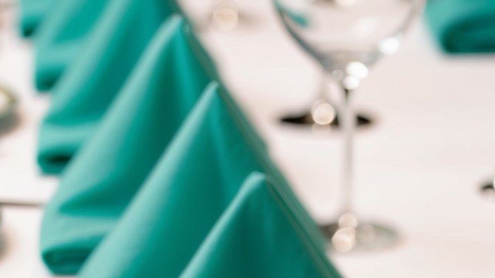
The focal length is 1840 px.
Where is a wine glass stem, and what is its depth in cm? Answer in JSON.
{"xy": [347, 151], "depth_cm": 110.1}
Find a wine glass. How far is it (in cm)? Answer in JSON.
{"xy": [347, 3], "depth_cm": 114.6}
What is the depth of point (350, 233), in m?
1.100
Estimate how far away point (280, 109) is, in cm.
137.1
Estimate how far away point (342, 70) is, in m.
1.083
